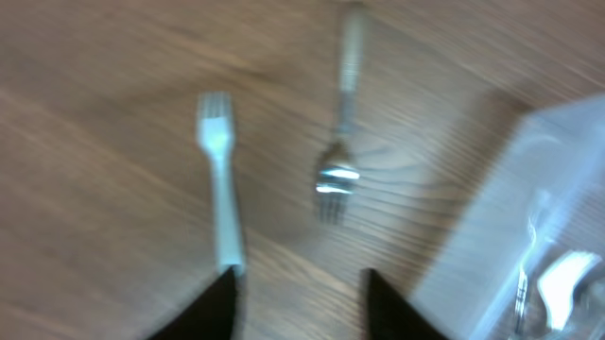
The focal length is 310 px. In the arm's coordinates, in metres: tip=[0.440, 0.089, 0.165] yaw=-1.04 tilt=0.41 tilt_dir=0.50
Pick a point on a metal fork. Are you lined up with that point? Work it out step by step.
Metal fork: pixel (337, 171)
Where the gripper would land: (299, 200)
Error right in the image ≈ 0.032 m
Error up in the image ≈ 0.025 m
Image right, in the arm's axes = (cos(yaw), sin(yaw)) = (cos(-1.04), sin(-1.04)) = (0.506, -0.862)
Image up, in the arm's axes = (-sin(yaw), cos(yaw)) = (0.862, 0.506)
Move = error right × image right + error up × image up = 0.032 × (0.506, -0.862) + 0.025 × (0.862, 0.506) = (0.038, -0.015) m
New position = tip + move = (0.440, 0.089) + (0.038, -0.015) = (0.478, 0.074) m
Distance to move = √(0.038² + (-0.015)²) = 0.041 m
Lined up (within 0.02 m)? 0.041 ≥ 0.02, so no
